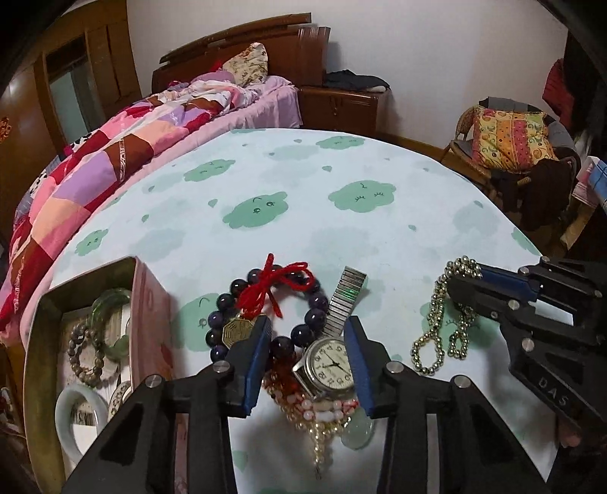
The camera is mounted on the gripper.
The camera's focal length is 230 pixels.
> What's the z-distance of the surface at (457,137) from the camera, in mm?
800 mm.
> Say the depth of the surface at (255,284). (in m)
0.148 m.
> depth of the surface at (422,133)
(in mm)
1395 mm.
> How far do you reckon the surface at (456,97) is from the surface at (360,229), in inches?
67.5 in.
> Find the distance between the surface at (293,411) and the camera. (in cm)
10.4 cm.
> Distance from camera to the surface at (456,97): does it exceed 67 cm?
Yes.
